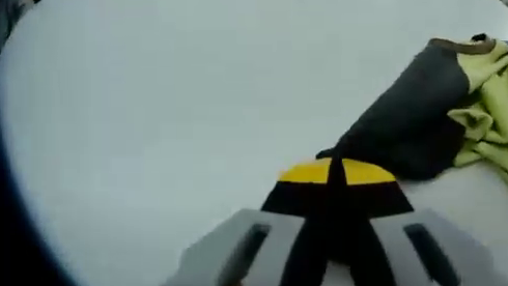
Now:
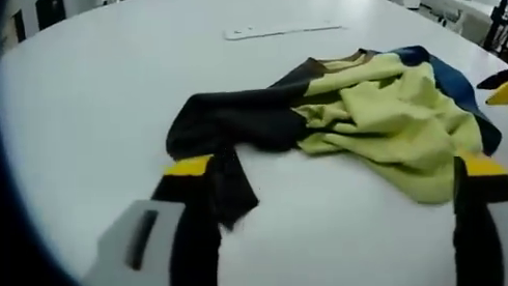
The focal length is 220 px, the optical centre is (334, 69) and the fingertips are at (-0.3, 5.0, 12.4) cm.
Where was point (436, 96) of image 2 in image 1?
out of view
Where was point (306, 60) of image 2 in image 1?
[430, 41]
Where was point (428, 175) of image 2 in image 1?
out of view
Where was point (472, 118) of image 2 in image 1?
out of view
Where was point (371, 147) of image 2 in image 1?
out of view
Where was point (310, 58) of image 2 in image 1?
[435, 39]
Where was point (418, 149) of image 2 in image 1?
out of view
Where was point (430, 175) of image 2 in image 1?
out of view
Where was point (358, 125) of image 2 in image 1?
[505, 135]
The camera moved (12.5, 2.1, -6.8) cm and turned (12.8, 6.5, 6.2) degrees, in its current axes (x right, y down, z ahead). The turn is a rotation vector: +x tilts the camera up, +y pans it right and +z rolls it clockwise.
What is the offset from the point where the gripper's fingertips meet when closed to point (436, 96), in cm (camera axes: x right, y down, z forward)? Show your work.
Same point in image 1: out of view, so can't triangulate
Depth ≈ 30.3 cm
Right of the camera ≈ 15.4 cm
Down from the camera ≈ 4.1 cm
From the fingertips = (right, down, depth) − fingertips = (15.4, 4.1, 30.3) − (-0.3, 5.0, 12.4) = (15.7, -0.9, 17.9) cm
If I closed now, would that point be between the fingertips? no
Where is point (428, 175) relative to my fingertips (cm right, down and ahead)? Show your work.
Same point in image 1: out of view, so can't triangulate
Depth ≈ 18.9 cm
Right of the camera ≈ 9.5 cm
Down from the camera ≈ 10.7 cm
From the fingertips = (right, down, depth) − fingertips = (9.5, 10.7, 18.9) − (-0.3, 5.0, 12.4) = (9.8, 5.7, 6.5) cm
If I closed now, would that point be between the fingertips? no
